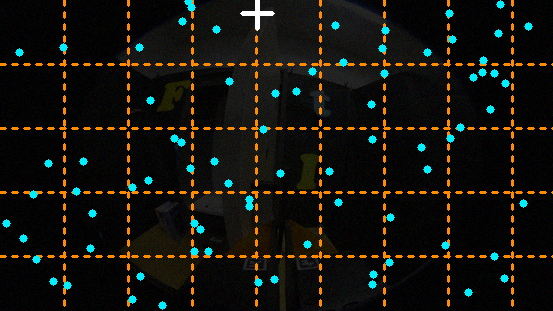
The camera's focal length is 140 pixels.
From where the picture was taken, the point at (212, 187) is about 27.0 inches away.
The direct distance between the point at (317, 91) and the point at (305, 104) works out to 6.7 inches.
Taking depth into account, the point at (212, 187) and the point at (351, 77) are 57.7 inches apart.
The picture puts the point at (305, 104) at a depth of 36.1 inches.
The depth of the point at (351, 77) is 37.0 inches.
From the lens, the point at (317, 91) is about 35.9 inches away.
